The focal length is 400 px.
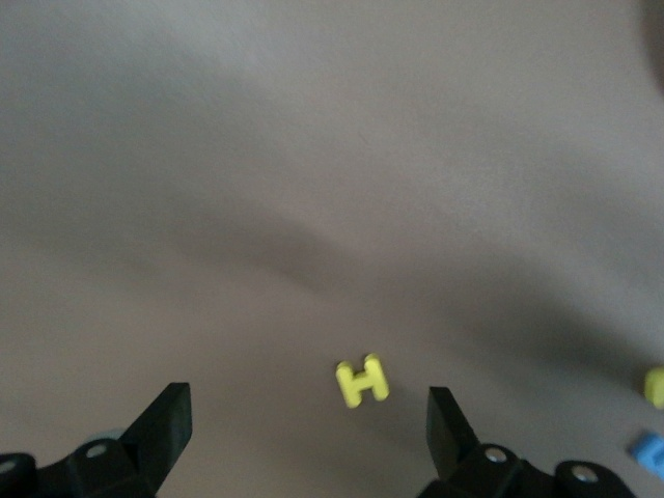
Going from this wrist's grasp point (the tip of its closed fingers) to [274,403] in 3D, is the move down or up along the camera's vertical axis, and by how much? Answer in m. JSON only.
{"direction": "down", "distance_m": 0.047}

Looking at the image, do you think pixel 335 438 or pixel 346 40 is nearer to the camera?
pixel 346 40

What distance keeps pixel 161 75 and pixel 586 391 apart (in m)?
0.355

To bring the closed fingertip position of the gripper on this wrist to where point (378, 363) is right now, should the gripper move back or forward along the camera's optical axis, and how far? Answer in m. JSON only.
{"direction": "forward", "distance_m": 0.113}

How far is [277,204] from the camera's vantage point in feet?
0.854

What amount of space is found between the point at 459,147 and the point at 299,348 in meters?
0.170

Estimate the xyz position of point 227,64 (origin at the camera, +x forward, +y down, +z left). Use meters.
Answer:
(0.242, -0.114, 0.065)

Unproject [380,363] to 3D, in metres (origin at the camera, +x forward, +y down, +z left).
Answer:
(0.284, 0.078, -0.032)

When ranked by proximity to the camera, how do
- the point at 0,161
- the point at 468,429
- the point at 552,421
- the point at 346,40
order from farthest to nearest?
the point at 552,421 > the point at 0,161 > the point at 346,40 > the point at 468,429

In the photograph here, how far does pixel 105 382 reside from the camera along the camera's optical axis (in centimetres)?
29.6

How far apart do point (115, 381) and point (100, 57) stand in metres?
0.221

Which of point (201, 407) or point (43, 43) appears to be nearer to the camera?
point (43, 43)

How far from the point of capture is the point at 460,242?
26.1 cm

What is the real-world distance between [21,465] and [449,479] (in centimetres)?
10.2

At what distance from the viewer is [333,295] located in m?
0.273

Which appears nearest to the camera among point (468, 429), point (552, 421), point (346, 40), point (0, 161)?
point (468, 429)

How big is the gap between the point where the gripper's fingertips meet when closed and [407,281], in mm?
127

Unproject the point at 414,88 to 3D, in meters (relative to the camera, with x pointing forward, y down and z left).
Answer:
(0.241, -0.099, -0.048)

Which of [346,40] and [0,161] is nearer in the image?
[346,40]

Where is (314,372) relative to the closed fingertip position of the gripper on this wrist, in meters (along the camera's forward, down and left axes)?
(0.123, 0.023, 0.004)

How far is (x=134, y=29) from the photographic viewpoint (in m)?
0.239

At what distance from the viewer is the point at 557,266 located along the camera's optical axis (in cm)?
26.3

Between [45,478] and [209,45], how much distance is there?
0.751 ft

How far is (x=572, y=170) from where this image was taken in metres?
0.248

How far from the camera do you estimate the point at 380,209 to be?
25.8 cm

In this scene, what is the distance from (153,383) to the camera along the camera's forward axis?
0.294 metres

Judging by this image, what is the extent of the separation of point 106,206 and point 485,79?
253mm
